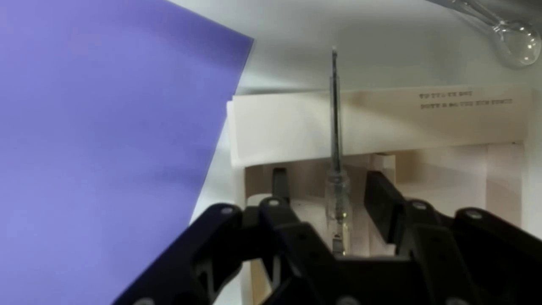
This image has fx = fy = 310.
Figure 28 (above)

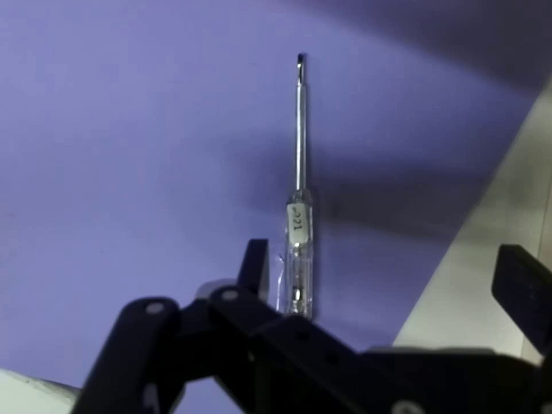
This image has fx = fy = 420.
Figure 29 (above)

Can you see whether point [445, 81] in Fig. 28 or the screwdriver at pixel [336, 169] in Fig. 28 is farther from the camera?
Farther: point [445, 81] in Fig. 28
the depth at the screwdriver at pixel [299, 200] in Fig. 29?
It's 21.2 cm away.
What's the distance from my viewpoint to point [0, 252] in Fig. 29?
It's 23.0 cm away.
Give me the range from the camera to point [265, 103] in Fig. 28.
Point [265, 103] in Fig. 28 sits about 16.0 cm away.
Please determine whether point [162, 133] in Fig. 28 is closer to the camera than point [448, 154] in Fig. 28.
Yes.
